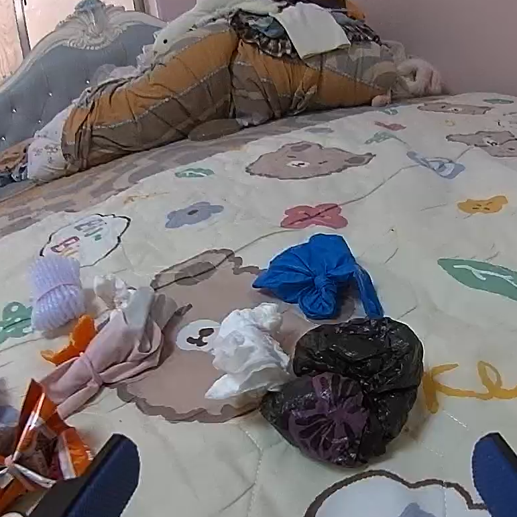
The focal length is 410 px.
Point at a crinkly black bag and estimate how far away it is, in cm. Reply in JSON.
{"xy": [351, 399], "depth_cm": 19.6}
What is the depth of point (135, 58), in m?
1.615
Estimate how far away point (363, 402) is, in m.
0.199
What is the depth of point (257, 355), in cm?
22.2
